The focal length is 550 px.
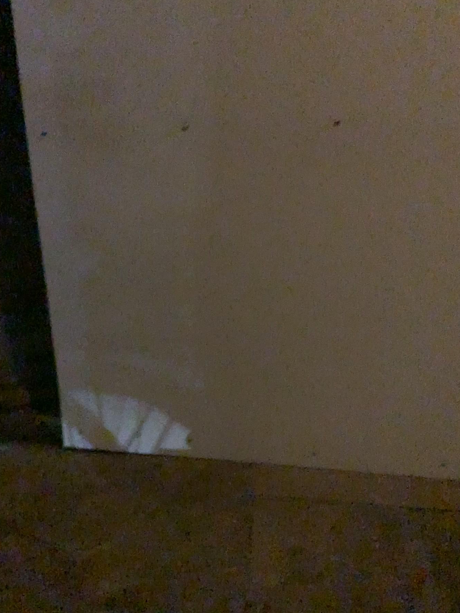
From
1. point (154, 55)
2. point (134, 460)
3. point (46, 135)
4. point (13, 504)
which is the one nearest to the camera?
point (154, 55)

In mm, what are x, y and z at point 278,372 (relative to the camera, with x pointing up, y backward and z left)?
(-212, -1767, -155)

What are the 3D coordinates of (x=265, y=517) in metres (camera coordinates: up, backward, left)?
(-0.62, -1.64, -0.11)

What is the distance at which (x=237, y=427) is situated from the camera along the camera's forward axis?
6.11ft

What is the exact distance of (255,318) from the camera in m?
1.70

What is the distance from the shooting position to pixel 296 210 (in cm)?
156

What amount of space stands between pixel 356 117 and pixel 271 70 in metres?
0.25

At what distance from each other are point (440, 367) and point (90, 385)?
1136mm

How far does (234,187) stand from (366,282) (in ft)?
1.55

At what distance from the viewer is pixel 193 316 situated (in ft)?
5.64

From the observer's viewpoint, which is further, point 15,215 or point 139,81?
point 15,215

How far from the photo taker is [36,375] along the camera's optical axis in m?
1.99

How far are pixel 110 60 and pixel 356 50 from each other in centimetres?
63

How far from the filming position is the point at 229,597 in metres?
1.40

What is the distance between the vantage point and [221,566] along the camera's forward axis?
1.48 metres

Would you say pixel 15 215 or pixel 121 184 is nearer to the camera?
pixel 121 184

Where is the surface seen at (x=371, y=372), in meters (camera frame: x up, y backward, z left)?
(-0.21, -1.73, -0.44)

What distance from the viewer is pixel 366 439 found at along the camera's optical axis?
182 centimetres

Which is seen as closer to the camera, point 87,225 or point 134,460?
point 87,225

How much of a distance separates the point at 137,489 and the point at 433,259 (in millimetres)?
1142

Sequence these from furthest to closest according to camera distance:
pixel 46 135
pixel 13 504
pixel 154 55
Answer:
1. pixel 13 504
2. pixel 46 135
3. pixel 154 55

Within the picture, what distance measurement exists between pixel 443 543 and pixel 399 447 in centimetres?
33

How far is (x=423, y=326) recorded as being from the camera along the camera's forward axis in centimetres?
166
